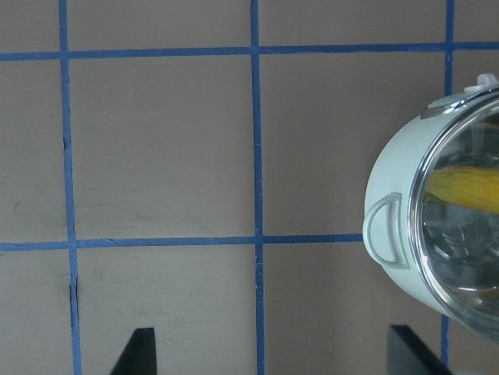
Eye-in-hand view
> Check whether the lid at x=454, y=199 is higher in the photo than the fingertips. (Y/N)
Y
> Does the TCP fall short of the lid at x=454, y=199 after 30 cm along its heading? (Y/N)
N
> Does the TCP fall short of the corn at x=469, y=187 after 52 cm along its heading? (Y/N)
N
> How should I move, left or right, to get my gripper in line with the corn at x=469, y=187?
right
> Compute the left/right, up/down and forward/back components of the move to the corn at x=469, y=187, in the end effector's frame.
right 22.5 cm, up 4.5 cm and forward 23.5 cm
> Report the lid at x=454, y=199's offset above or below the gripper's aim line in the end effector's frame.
up 3.1 cm
